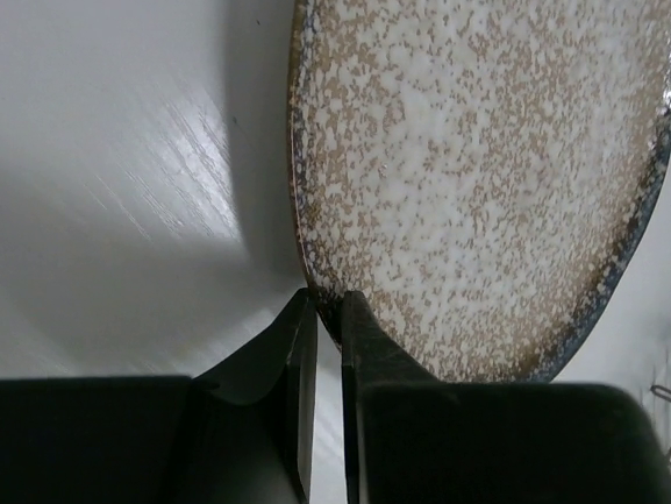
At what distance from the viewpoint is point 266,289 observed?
0.147 meters

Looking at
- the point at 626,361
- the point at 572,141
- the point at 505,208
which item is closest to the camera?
the point at 505,208

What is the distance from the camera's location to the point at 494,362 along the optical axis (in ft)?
0.741

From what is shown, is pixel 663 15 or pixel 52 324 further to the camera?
pixel 663 15

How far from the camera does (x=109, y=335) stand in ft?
0.401

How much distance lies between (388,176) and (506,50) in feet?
0.246

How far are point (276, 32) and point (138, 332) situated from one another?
0.091m

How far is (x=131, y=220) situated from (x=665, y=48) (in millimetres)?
289

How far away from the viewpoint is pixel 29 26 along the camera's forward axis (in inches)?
3.73

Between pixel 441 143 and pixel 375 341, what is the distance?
9.6 cm

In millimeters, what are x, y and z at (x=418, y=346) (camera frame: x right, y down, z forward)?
(34, 38, 186)

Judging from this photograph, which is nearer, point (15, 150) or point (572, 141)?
point (15, 150)

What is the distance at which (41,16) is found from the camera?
0.096m

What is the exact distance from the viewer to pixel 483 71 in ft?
0.557

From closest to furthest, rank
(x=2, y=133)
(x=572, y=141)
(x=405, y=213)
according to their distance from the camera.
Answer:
1. (x=2, y=133)
2. (x=405, y=213)
3. (x=572, y=141)

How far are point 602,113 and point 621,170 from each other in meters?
0.047

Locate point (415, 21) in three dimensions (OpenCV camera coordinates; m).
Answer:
(0.026, -0.074, 0.143)

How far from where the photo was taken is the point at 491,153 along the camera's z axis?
186 mm

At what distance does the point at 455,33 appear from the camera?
156 millimetres

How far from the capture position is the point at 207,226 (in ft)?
0.426

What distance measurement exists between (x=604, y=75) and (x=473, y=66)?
0.104 meters

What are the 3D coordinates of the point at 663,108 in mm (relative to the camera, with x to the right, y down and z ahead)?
(196, -86, 263)

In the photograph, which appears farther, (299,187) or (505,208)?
(505,208)
